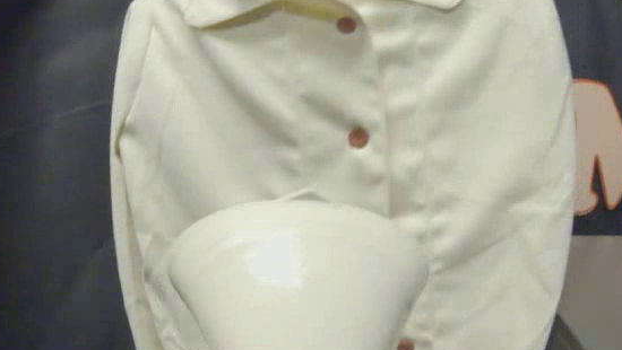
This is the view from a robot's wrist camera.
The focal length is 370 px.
further back: point (x=97, y=148) or point (x=589, y=333): point (x=97, y=148)
further back: point (x=75, y=230) or point (x=175, y=184): point (x=75, y=230)
depth of the hanging cream shirt at (x=466, y=180): 240 millimetres
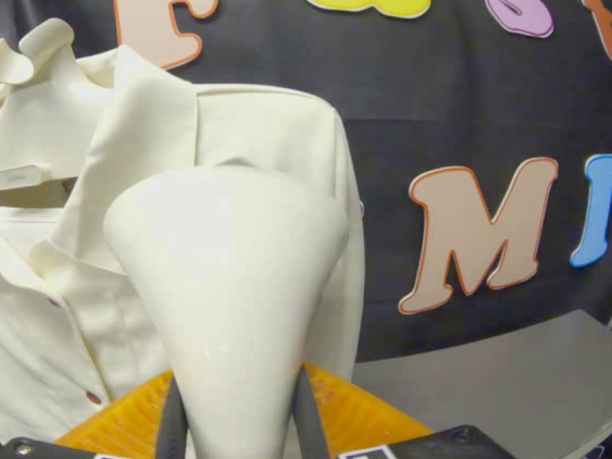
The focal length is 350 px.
further back: point (x=86, y=25) or point (x=98, y=69): point (x=86, y=25)
further back: the cream collared shirt at (x=21, y=292) or point (x=364, y=57): point (x=364, y=57)
depth of point (x=284, y=388): 114 millimetres
